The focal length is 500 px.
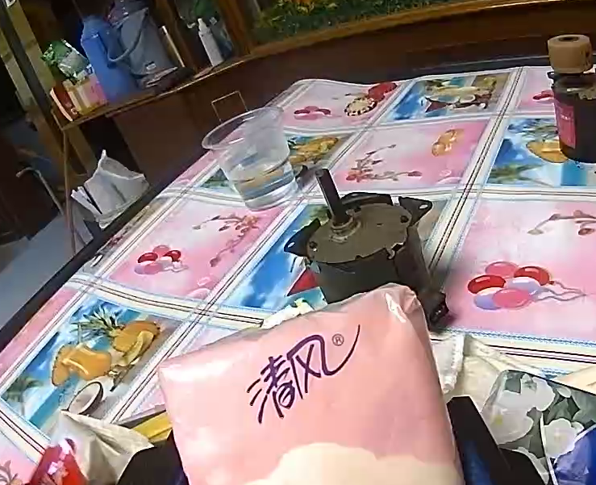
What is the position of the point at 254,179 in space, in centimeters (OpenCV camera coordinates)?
(-3.9, -5.6, 44.1)

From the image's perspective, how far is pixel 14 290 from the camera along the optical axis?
2.711 meters

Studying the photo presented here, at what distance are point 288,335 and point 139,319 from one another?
30.6cm

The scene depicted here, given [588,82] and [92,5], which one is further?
[92,5]

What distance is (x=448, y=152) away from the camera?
0.414m

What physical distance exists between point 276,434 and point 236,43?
5.275 ft

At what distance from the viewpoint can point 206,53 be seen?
1638 mm

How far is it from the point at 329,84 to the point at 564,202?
1.521ft

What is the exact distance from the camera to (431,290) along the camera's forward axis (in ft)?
0.801

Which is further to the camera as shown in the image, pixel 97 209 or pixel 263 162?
pixel 97 209

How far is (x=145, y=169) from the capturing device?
1.903 metres

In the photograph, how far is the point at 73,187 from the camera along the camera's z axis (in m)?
2.208

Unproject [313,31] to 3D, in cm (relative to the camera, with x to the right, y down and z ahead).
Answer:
(4.0, -64.1, 140.8)

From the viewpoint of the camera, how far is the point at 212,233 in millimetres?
450

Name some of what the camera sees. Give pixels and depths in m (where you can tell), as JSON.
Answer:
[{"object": "clear plastic cup", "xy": [259, 158]}, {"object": "small motor", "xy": [368, 259], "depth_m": 0.229}, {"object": "dark jar", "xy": [589, 114], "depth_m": 0.305}]

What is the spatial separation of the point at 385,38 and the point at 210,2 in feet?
2.154

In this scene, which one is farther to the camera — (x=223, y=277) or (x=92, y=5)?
(x=92, y=5)

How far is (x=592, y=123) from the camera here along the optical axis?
0.308 metres
